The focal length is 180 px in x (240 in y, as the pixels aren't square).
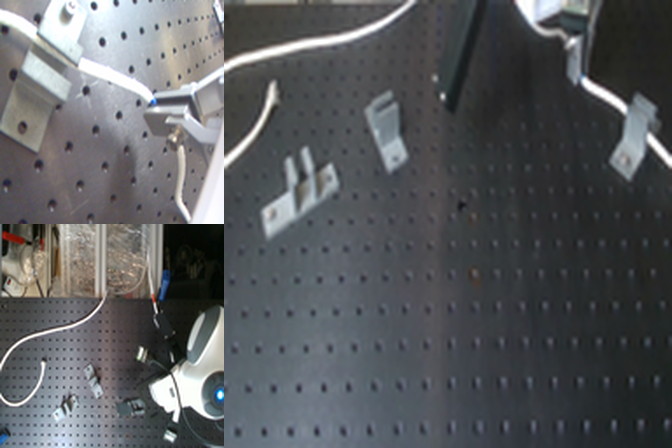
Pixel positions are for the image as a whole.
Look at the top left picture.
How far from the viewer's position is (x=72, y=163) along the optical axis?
134 millimetres

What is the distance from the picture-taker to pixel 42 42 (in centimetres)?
11.0

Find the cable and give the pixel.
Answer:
(114,79)

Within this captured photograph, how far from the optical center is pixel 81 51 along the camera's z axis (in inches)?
4.24

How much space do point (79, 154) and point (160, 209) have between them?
113 mm

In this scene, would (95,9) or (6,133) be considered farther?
(95,9)

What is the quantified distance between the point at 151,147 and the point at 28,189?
0.395 feet

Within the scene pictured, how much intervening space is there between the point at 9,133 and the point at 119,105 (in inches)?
3.62

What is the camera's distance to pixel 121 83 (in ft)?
0.422

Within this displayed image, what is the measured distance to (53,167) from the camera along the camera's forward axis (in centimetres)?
12.6

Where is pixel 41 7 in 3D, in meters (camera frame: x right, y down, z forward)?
(-0.053, -0.058, 0.119)

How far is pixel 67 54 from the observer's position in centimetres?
10.3

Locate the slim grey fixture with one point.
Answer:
(44, 65)

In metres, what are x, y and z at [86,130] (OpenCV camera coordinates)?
(-0.021, 0.010, 0.142)

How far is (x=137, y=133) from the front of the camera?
172 millimetres

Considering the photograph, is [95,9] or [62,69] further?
[95,9]

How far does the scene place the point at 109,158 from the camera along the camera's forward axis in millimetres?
154

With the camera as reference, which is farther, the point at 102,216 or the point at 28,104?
the point at 102,216

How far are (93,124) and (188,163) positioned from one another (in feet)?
0.484
